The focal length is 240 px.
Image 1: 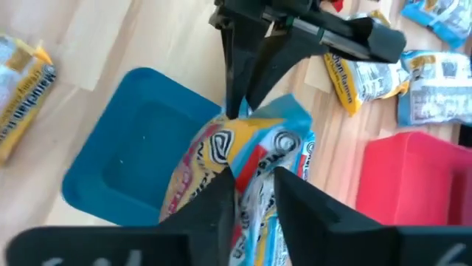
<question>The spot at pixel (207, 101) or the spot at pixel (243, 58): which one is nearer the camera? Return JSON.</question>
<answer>{"value": "spot at pixel (243, 58)"}</answer>
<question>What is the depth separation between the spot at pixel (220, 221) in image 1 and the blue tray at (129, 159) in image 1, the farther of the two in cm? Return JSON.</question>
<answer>{"value_cm": 19.3}</answer>
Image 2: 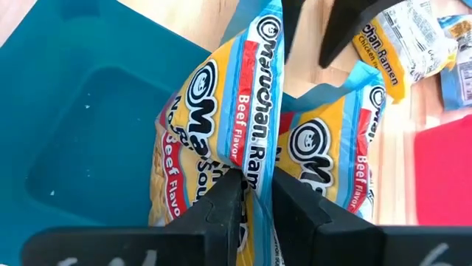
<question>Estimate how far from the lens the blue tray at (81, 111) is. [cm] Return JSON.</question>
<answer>{"value_cm": 16.9}</answer>
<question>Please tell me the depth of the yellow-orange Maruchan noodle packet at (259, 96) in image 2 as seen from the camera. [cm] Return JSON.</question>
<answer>{"value_cm": 9.4}</answer>
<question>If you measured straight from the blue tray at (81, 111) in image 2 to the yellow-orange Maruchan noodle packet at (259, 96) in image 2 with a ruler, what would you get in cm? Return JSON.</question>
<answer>{"value_cm": 14.0}</answer>
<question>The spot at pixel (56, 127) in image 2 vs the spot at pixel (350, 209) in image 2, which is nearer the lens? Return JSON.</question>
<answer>{"value": "spot at pixel (350, 209) in image 2"}</answer>
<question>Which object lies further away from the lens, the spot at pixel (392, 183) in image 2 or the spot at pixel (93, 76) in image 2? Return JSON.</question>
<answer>{"value": "spot at pixel (392, 183) in image 2"}</answer>
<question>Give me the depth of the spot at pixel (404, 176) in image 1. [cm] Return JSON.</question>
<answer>{"value_cm": 35.0}</answer>
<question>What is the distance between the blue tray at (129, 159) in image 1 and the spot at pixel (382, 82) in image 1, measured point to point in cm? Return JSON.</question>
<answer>{"value_cm": 31.7}</answer>
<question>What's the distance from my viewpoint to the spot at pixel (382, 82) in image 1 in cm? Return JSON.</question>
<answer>{"value_cm": 30.3}</answer>
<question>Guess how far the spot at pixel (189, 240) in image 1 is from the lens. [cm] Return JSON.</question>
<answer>{"value_cm": 3.5}</answer>
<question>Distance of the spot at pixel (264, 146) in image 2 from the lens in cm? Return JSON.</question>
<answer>{"value_cm": 9.2}</answer>
